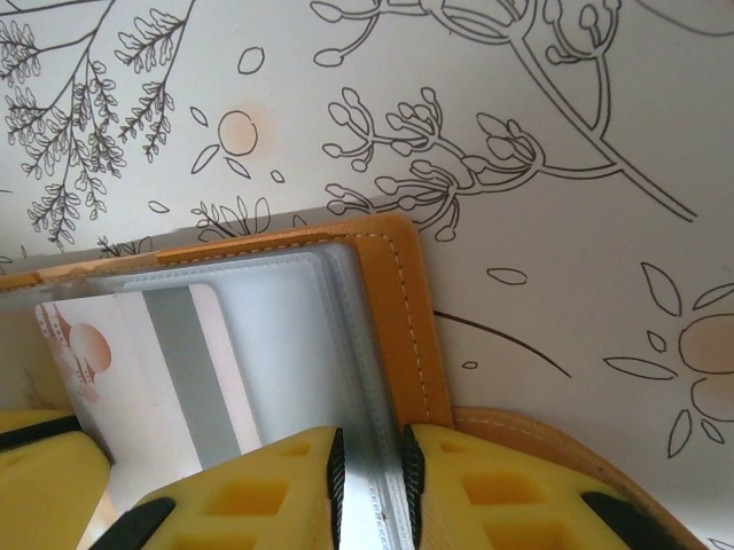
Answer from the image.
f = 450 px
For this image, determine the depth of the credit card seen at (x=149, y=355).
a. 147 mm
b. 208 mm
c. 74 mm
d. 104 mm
d

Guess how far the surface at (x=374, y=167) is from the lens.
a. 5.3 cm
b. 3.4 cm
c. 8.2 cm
c

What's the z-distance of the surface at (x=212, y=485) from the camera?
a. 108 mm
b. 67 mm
b

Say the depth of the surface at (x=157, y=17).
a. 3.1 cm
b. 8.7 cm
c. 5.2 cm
b

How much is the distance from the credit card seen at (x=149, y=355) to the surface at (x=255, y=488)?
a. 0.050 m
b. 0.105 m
a

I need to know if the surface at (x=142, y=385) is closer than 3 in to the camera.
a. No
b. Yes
a

